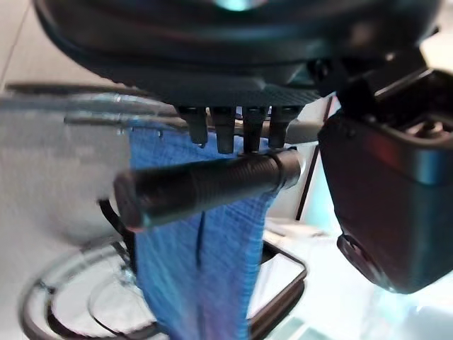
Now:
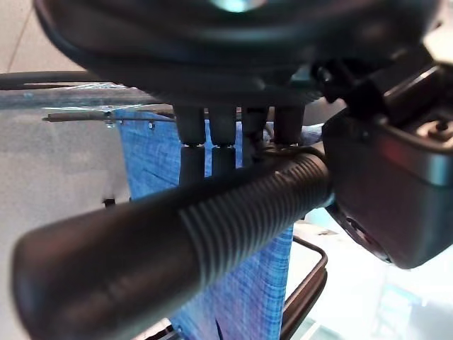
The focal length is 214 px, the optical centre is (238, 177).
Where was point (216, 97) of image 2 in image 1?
on the gripper
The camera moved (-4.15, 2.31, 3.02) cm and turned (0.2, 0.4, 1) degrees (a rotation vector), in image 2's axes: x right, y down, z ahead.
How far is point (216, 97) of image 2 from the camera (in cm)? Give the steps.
Match in image 1: it moves with the camera, so can't triangulate
Depth ≈ 6.2 cm
